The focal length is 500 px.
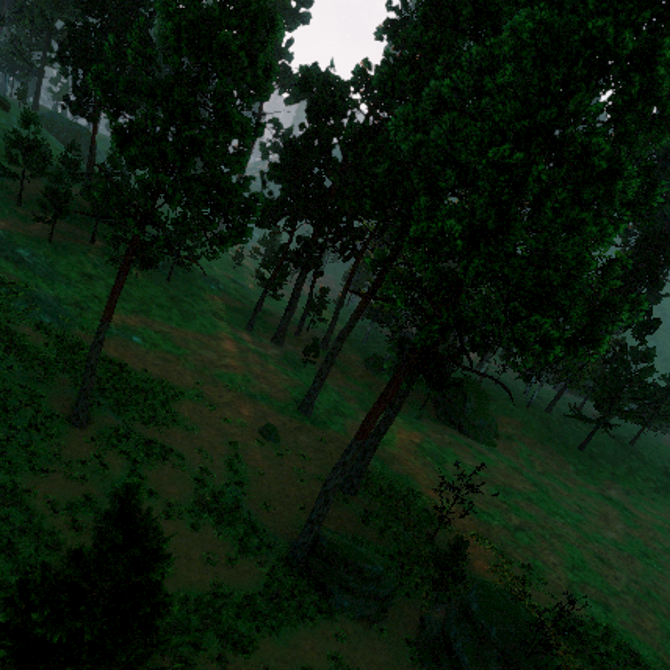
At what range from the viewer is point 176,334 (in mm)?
42527

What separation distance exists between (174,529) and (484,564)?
20783mm

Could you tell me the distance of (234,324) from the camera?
53664mm

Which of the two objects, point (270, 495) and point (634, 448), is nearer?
point (270, 495)

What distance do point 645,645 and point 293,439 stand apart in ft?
83.7

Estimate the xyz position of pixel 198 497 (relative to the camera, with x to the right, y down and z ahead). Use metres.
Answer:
(-7.30, 8.62, 25.07)

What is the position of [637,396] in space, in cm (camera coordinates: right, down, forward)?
(3326, 736, 6068)

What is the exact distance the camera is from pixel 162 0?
19.4 meters

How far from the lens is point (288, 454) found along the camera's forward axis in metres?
34.6

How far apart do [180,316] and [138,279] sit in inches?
234

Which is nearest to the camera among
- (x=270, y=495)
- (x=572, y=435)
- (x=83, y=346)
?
(x=270, y=495)

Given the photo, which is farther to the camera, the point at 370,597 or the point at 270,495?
the point at 270,495

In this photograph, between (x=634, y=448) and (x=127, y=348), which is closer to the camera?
(x=127, y=348)

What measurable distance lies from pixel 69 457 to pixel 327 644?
15.1m

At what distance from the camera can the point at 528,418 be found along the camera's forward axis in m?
65.3

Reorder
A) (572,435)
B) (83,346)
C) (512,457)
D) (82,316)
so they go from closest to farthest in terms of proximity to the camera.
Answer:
(83,346)
(82,316)
(512,457)
(572,435)

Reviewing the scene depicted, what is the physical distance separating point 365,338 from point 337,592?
47954mm

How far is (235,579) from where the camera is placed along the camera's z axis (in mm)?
21777

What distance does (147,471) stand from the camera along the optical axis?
24.9 m

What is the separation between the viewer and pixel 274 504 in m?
28.8

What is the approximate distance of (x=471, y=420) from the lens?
5691cm

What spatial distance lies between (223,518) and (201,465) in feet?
13.7

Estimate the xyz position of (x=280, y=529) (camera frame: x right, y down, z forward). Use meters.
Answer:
(-3.12, 11.03, 27.09)
